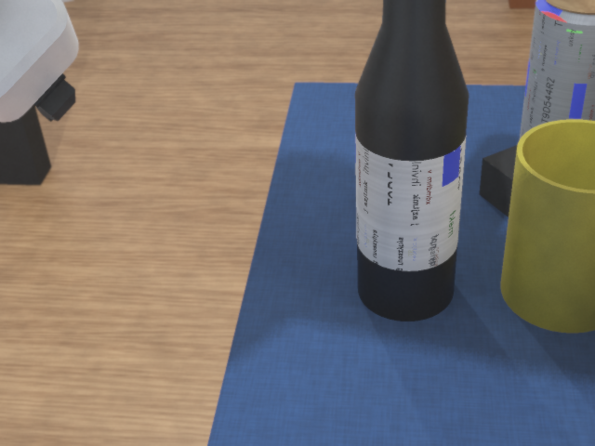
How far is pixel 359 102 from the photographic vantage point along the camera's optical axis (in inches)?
17.65

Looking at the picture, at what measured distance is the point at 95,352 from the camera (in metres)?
1.522

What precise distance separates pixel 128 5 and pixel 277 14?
47.6cm

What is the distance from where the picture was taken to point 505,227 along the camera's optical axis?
1.909 ft

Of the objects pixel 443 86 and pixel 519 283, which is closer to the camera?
pixel 443 86

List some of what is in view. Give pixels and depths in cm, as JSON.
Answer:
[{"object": "mug", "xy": [585, 229], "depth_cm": 45.4}]

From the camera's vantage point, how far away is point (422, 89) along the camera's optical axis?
1.399 feet

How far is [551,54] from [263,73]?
180.3 cm

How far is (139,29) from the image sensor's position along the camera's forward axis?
256.4 centimetres

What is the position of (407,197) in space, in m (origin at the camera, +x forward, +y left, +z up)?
(0.460, -0.059, 0.014)

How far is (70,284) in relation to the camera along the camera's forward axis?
5.475ft

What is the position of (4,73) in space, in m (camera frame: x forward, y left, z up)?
(0.371, 0.124, 0.063)

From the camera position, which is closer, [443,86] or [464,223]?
[443,86]

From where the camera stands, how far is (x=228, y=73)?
7.602 feet

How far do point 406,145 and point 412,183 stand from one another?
2.4 cm

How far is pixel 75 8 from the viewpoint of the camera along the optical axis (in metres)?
2.703

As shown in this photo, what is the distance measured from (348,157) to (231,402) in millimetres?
249

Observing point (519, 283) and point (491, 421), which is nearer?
point (491, 421)
